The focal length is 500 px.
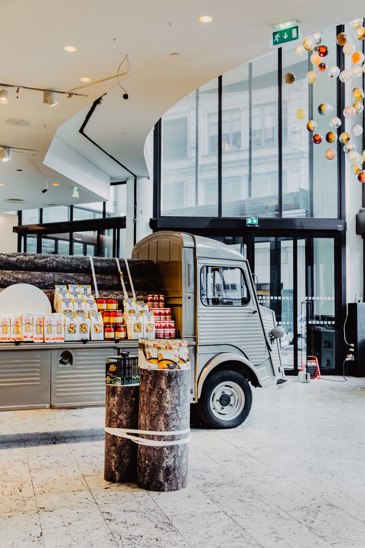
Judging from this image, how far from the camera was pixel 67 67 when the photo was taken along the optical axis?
5.68m

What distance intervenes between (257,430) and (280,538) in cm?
276

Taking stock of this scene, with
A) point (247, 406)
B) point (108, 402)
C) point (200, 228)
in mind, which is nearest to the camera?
point (108, 402)

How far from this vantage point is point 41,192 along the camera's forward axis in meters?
11.3

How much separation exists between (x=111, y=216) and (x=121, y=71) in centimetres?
635

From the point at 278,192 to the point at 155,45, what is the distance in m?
5.99

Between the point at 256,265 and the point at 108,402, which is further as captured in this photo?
the point at 256,265

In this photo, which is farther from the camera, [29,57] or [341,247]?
[341,247]

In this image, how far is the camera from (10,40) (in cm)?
509

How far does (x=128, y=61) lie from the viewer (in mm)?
5641

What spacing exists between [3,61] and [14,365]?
3.33 m

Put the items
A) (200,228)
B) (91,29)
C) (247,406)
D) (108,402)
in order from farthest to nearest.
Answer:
(200,228) > (247,406) > (91,29) > (108,402)

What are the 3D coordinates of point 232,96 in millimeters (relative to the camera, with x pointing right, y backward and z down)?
(1104, -11156, -3954)

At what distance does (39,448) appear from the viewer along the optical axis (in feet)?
16.4

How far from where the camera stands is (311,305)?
34.7 feet

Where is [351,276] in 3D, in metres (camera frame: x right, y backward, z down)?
(3.64, -10.75, 0.05)

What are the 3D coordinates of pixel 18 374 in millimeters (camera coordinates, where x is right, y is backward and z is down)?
(-1575, -4801, 961)

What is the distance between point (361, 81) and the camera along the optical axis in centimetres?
1084

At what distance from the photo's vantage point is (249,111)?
437 inches

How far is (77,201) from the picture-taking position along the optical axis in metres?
12.1

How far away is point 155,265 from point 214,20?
9.39 feet

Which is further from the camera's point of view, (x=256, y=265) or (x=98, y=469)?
(x=256, y=265)

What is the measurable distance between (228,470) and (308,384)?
216 inches
